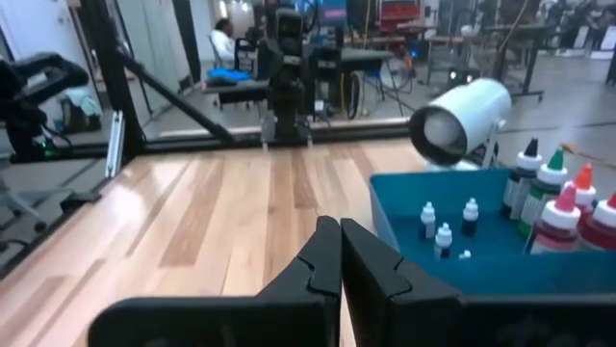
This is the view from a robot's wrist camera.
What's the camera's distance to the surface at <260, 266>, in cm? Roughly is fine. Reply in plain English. Looking through the camera, the surface at <260, 266> is about 38cm away.
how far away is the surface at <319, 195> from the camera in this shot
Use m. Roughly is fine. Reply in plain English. The z-distance from the camera to the surface at <319, 195> is 0.54m.
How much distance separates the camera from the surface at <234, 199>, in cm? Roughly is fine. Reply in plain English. The depth of the surface at <234, 199> is 54cm.
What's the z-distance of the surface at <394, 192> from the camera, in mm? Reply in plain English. The surface at <394, 192> sits 454mm from the camera.
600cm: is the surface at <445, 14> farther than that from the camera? no
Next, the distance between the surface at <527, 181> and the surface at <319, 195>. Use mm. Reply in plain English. A straight line from the surface at <527, 181> to the surface at <319, 195> would be 302mm long.
